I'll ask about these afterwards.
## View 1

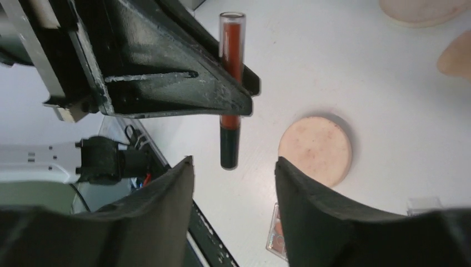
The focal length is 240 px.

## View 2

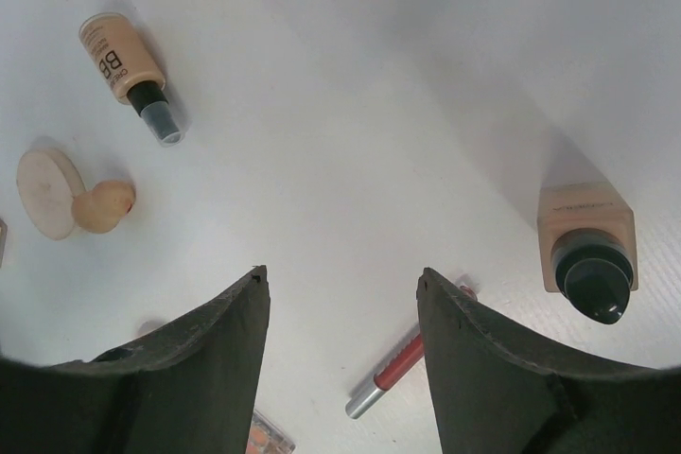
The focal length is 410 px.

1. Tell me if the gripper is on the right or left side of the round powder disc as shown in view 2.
right
